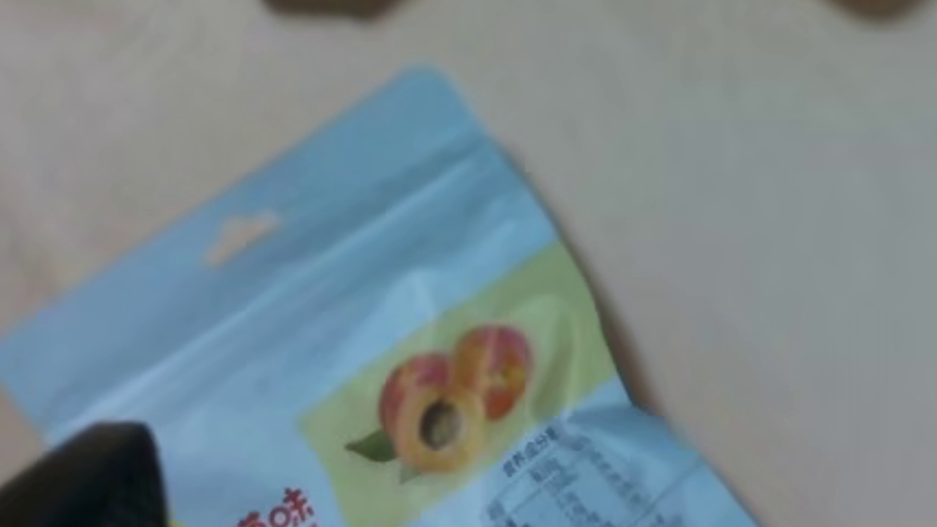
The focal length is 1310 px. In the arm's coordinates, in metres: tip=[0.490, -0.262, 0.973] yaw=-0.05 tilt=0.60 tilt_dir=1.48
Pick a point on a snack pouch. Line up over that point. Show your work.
Snack pouch: pixel (471, 443)
Spot straight below the gripper: (652, 444)
Gap right in the image ≈ -0.045 m
Gap up in the image ≈ 0.001 m
Image right, in the arm's axes = (cos(yaw), sin(yaw)) = (cos(-0.05), sin(-0.05)) = (0.999, -0.050)
Image up, in the arm's axes = (-sin(yaw), cos(yaw)) = (0.050, 0.999)
Move = gap right × image right + gap up × image up = -0.045 × (0.999, -0.050) + 0.001 × (0.050, 0.999) = (-0.045, 0.003) m
Target = tip + move = (0.490, -0.262) + (-0.045, 0.003) = (0.445, -0.259) m
Length of the move = √((-0.045)² + 0.003²) = 0.045 m
Lined up to begin with (within 0.02 m)? 0.045 ≥ 0.02, so no
